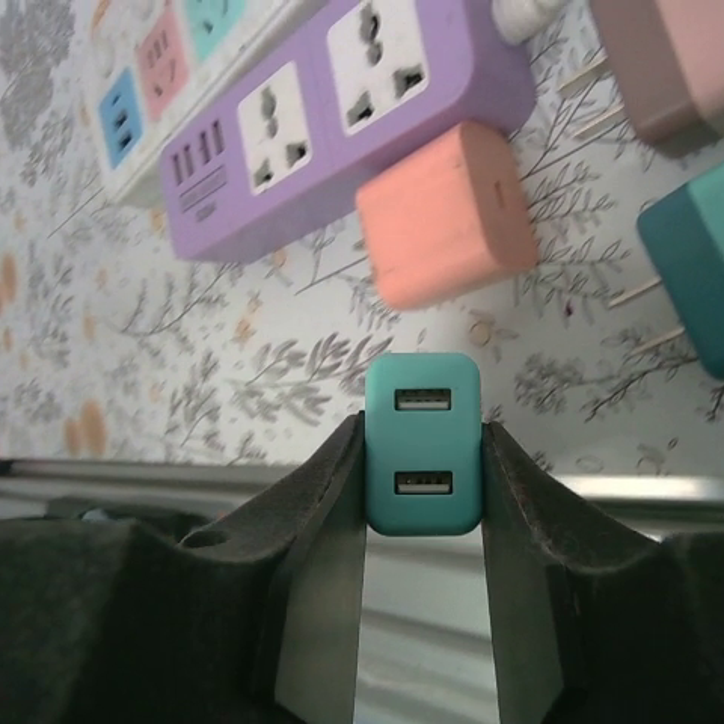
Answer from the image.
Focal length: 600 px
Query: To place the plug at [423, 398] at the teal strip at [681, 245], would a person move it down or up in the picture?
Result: up
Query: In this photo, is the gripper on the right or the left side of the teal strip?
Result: left
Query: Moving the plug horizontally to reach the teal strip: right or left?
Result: right
